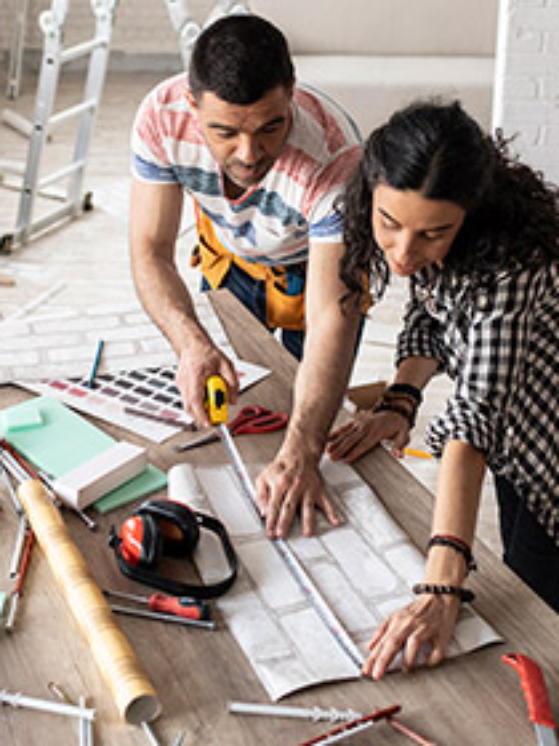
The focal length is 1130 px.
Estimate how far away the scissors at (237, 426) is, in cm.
188.4
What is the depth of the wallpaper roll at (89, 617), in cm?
141.3
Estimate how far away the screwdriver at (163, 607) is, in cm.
146.7
